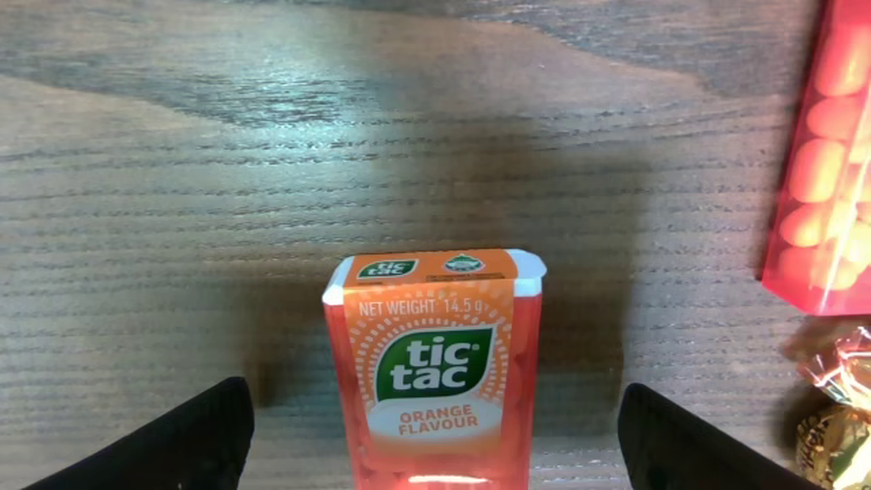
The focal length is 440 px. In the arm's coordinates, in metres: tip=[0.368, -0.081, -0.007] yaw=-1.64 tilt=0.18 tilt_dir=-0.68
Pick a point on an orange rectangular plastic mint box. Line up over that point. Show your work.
Orange rectangular plastic mint box: pixel (433, 312)
Where the gripper would land: (427, 409)
Error right in the image ≈ 0.001 m
Error up in the image ≈ 0.029 m
Image right, in the arm's axes = (cos(yaw), sin(yaw)) = (cos(-1.64), sin(-1.64)) = (-0.069, -0.998)
Image up, in the arm's axes = (-sin(yaw), cos(yaw)) = (0.998, -0.069)
Move = error right * image right + error up * image up = 0.001 * (-0.069, -0.998) + 0.029 * (0.998, -0.069) = (0.029, -0.003) m
Target = tip + move = (0.368, -0.081) + (0.029, -0.003) = (0.397, -0.084) m
Distance to move = sqrt(0.029^2 + (-0.003)^2) = 0.029 m
Lined up to begin with (within 0.02 m)? 0.029 >= 0.02, so no
